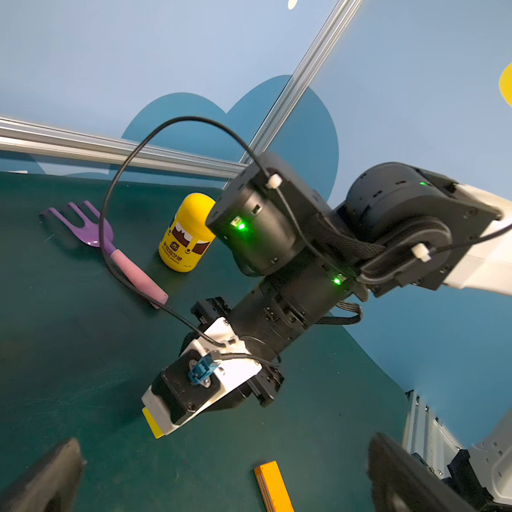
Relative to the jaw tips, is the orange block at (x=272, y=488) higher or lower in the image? Lower.
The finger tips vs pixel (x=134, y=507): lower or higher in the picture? Higher.
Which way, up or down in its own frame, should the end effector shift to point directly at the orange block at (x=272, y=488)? Down.
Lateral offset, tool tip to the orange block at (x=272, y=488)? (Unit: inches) Right by 2.2 in.
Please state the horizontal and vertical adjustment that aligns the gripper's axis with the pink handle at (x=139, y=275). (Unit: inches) Left by 4.7 in, then down by 3.9 in.
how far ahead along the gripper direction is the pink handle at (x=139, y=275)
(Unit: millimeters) 293 mm.
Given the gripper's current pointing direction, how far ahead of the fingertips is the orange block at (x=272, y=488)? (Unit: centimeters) 12.8 cm.
